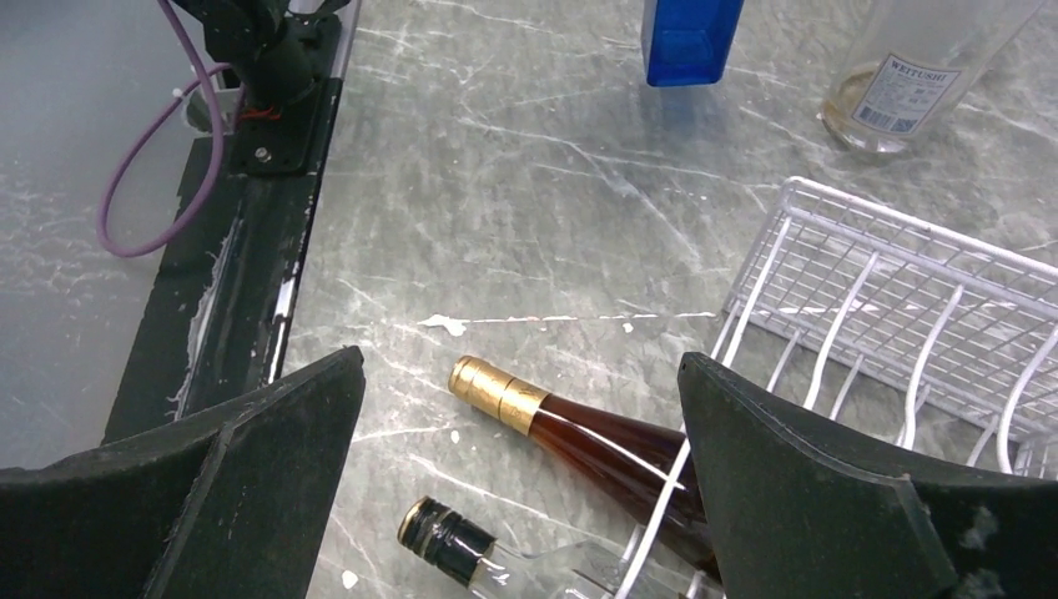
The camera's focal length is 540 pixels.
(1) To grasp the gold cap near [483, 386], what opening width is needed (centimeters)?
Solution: 2.7 centimeters.
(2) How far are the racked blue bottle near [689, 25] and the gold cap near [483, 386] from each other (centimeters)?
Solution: 29.9 centimeters.
